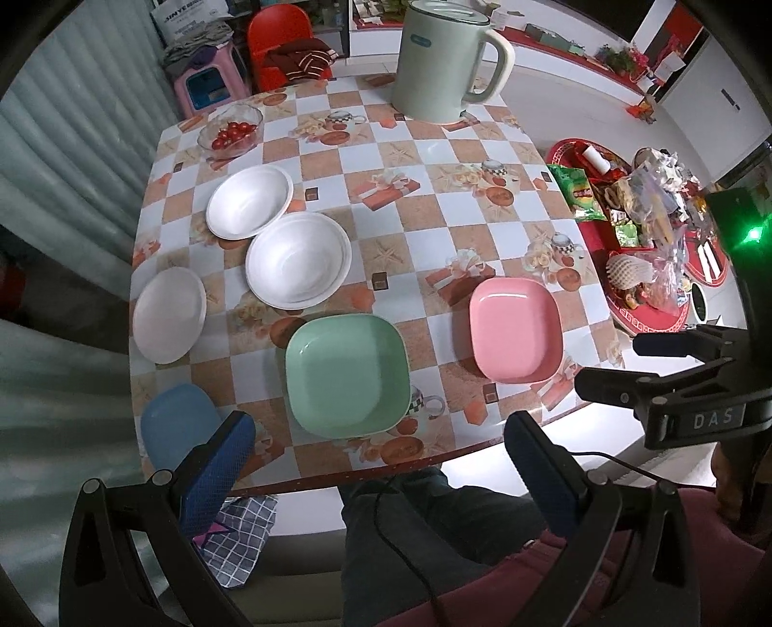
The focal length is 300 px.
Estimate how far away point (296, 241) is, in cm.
39.1
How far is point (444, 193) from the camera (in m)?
0.417
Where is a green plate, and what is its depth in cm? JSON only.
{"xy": [346, 374], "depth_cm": 36.1}
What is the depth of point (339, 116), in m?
0.453
